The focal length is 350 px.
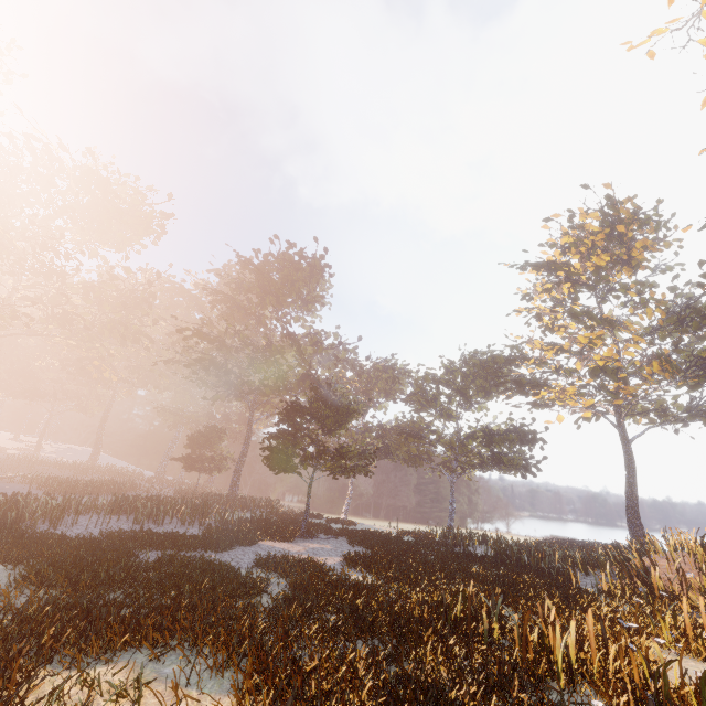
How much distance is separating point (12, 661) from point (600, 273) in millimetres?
45387

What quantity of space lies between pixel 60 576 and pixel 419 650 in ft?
28.0

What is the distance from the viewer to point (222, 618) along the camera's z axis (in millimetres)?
7500

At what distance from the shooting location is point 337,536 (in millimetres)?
21719

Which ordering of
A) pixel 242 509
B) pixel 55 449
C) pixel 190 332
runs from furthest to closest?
pixel 55 449 > pixel 190 332 > pixel 242 509

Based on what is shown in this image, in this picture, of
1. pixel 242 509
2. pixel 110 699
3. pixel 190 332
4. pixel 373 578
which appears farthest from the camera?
pixel 190 332

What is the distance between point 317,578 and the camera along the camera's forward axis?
10.7 metres

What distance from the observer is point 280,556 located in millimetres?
13555

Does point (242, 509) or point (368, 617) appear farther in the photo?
point (242, 509)

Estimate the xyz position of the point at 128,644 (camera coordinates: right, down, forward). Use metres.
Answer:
(-4.02, 5.23, 6.32)

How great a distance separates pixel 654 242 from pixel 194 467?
164 ft

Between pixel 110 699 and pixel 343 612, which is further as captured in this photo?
pixel 343 612

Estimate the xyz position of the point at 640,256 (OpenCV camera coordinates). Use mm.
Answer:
(26177, -8793, 32156)

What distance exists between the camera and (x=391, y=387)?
146ft

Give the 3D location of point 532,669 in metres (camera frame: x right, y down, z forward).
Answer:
(3.36, 5.93, 6.62)

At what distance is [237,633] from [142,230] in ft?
171

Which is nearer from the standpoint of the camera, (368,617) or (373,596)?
(368,617)

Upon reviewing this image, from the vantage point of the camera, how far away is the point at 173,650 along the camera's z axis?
632cm

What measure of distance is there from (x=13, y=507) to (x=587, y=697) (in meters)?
19.5

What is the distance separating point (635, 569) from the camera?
48.5ft

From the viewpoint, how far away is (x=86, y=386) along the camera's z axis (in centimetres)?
5397

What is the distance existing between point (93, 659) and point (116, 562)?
5315 millimetres

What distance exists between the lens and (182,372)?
46.6 m
